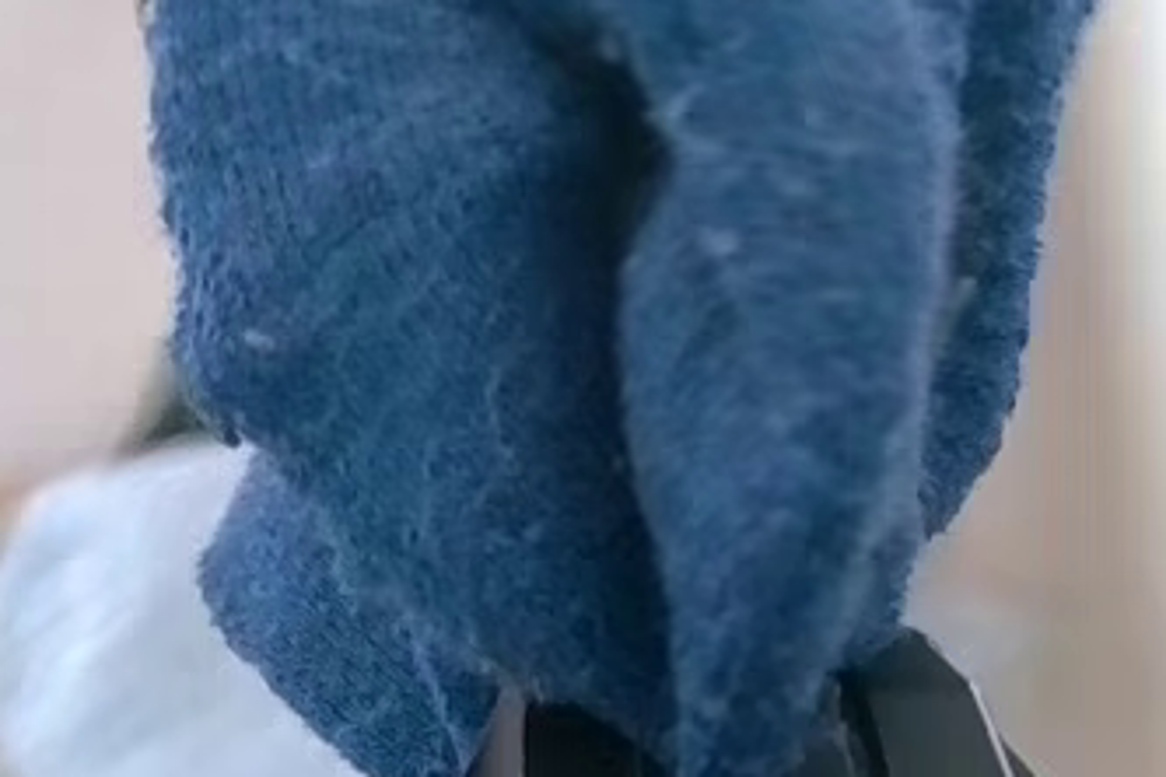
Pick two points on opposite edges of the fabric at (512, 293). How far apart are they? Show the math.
Actual size ≈ 5.4 cm
Edge pixels: (181, 287), (1025, 304)
Size in the image = √((1025 - 181)² + (304 - 287)²) = 844 px
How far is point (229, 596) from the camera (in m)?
0.11
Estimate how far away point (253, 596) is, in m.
0.10
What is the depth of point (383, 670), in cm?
9.6
